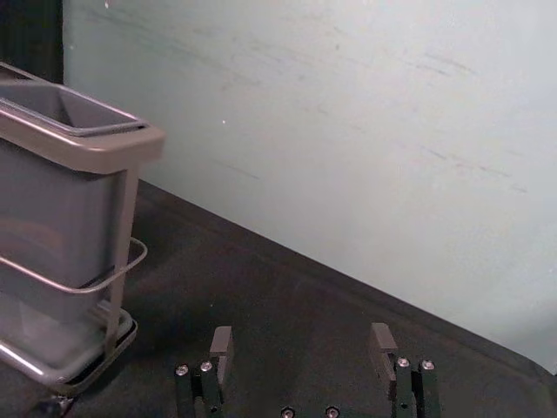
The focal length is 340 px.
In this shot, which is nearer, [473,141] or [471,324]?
[473,141]

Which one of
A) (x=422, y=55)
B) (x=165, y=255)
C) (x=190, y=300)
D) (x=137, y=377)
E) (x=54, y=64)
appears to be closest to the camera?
(x=137, y=377)

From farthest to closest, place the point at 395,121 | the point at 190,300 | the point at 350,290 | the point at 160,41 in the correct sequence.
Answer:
the point at 160,41 → the point at 395,121 → the point at 350,290 → the point at 190,300

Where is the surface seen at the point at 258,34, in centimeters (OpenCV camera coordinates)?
(-3.8, -33.7, 65.5)

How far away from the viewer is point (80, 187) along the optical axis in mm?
157

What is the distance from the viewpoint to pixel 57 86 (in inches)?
7.54

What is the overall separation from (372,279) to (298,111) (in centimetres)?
39.9

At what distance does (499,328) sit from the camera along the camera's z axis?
71.3cm

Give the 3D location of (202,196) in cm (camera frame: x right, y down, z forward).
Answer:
(-18.0, -3.2, 81.8)

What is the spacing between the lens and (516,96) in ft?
1.858

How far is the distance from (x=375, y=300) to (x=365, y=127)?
14.79 inches

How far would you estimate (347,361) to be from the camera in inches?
12.10

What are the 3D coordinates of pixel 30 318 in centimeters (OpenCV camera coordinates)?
(-14.8, 6.5, 20.3)

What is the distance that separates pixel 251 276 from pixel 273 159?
0.408 m

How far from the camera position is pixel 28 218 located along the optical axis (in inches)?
6.75

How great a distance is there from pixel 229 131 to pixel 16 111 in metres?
0.609

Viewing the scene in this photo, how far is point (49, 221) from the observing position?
16.7 centimetres

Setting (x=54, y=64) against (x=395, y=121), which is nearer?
(x=395, y=121)

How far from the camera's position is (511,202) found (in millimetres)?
623

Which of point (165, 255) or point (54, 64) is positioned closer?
point (165, 255)

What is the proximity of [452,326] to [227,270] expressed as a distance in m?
0.261

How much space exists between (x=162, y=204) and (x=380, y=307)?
298 millimetres

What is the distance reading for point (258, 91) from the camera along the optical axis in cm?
69.2
